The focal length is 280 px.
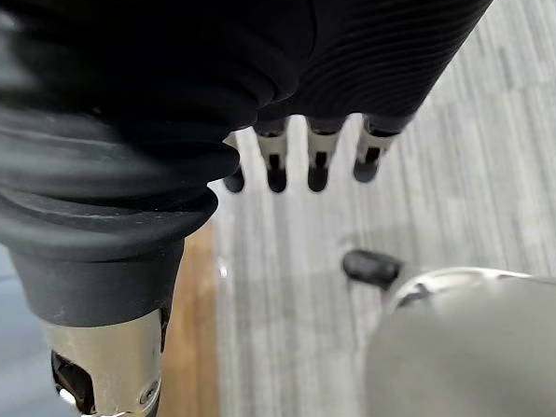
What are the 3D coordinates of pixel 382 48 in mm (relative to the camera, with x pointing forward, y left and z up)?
(68, -25, 37)

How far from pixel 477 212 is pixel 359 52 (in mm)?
574

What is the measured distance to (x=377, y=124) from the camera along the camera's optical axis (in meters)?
0.109

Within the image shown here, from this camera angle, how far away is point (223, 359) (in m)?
0.587

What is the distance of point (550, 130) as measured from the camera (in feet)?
1.698

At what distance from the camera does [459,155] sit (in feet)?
1.789

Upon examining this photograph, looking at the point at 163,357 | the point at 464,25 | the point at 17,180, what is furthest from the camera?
the point at 163,357

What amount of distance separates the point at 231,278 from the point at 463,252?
0.456m

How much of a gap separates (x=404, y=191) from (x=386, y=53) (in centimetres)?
53.2

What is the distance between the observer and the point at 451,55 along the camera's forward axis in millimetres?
78

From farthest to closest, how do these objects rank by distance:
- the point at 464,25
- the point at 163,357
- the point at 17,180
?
1. the point at 163,357
2. the point at 464,25
3. the point at 17,180

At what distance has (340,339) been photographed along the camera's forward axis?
53.2 cm

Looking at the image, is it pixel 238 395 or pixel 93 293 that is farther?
pixel 238 395

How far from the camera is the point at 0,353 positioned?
0.860 feet

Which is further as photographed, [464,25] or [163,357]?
[163,357]

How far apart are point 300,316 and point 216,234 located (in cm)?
25.3

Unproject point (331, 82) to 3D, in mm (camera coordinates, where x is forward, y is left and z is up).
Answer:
(82, -15, 36)

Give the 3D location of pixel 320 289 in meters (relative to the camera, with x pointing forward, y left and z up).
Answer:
(0.557, -0.084, -0.163)

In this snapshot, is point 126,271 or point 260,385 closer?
point 126,271

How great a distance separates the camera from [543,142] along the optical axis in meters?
0.518

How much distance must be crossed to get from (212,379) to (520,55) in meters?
0.900

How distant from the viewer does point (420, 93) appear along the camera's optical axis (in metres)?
0.090

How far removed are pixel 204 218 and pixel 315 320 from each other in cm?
53.7
